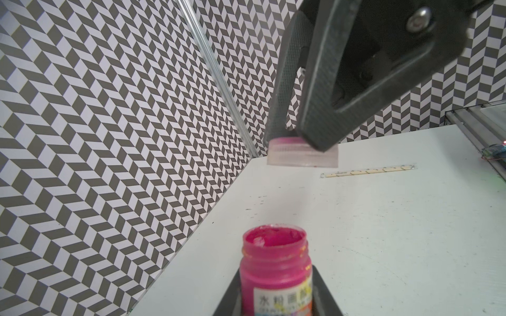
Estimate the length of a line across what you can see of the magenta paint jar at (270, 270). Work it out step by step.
Actual size ≈ 3.1 cm
Opposite edges: (239, 270), (311, 270)
Size in pixels = 311 − 239 = 72 px
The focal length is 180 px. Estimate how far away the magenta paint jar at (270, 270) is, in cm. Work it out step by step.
Depth = focal length × actual size / size in pixels = 180 × 3.1 / 72 = 7.8 cm
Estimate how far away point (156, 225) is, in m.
0.472
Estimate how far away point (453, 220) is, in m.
0.283
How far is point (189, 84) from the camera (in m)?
0.585
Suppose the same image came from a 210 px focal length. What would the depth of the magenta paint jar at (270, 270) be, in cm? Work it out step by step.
Depth = focal length × actual size / size in pixels = 210 × 3.1 / 72 = 9.0 cm
